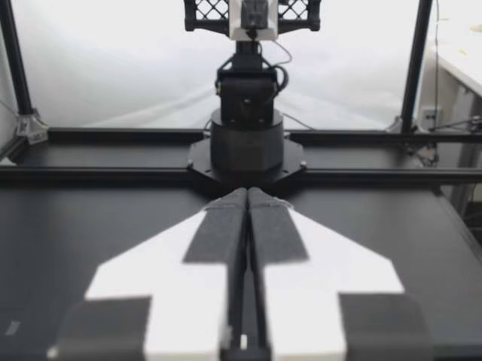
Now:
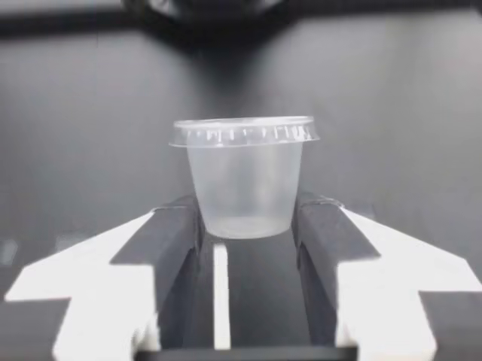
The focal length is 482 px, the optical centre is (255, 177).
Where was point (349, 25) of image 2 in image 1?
[340, 193]
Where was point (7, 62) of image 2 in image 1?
[93, 200]
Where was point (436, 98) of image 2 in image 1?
[397, 247]
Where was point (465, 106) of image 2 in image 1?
[416, 254]
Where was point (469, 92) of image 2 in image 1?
[420, 244]
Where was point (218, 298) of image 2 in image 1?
out of view
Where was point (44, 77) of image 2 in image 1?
[120, 212]
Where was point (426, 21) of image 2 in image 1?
[395, 193]
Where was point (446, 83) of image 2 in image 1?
[405, 237]
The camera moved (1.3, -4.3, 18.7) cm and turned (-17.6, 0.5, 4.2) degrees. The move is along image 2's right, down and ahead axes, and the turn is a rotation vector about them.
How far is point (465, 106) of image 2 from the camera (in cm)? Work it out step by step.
Same point in image 1: (416, 254)
Lens distortion: small
Without the rotation = (416, 254) rotated by (17.6, -0.5, -4.2) degrees = (411, 93)
Shift in x = 411 − 465 = -54 px
Pixels from centre = 411 − 255 = 156 px
Depth = (focal length × move right − pixels from centre × move ahead) ÷ shift = (482 × 1.3 − 156 × 18.7) ÷ (-54) = (626.6 − 2917.2) ÷ (-54) = -2290.6 ÷ (-54) = 42.4 cm
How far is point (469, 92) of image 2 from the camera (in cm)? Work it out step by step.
Same point in image 1: (420, 244)
Lens distortion: small
Without the rotation = (420, 244) rotated by (17.6, -0.5, -4.2) degrees = (416, 83)
Shift in x = 416 − 469 = -53 px
Pixels from centre = 416 − 255 = 161 px
Depth = (focal length × move right − pixels from centre × move ahead) ÷ shift = (482 × 1.3 − 161 × 18.7) ÷ (-53) = (626.6 − 3010.7) ÷ (-53) = -2384.1 ÷ (-53) = 45.0 cm
